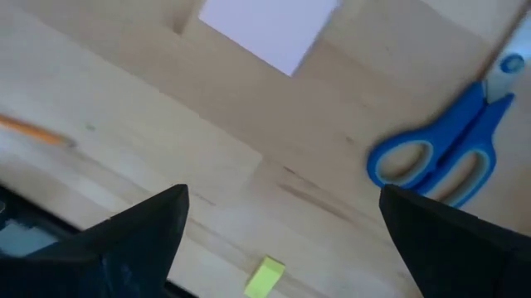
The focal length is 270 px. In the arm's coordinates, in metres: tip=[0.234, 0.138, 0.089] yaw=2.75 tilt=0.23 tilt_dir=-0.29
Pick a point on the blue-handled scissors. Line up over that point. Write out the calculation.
Blue-handled scissors: pixel (456, 136)
Going straight down, the gripper lands at: (309, 125)
Gap right in the picture ≈ 0.094 m
Gap up in the picture ≈ 0.002 m
Picture right, in the arm's axes = (cos(yaw), sin(yaw)) = (cos(2.75), sin(2.75)) = (-0.924, 0.382)
Picture up, in the arm's axes = (-sin(yaw), cos(yaw)) = (-0.382, -0.924)
Move = gap right × picture right + gap up × picture up = 0.094 × (-0.924, 0.382) + 0.002 × (-0.382, -0.924) = (-0.088, 0.034) m
Goal = tip + move = (0.234, 0.138) + (-0.088, 0.034) = (0.146, 0.172) m
Distance to move = √((-0.088)² + 0.034²) = 0.094 m
Already lined up (within 0.02 m)? 0.094 ≥ 0.02, so no
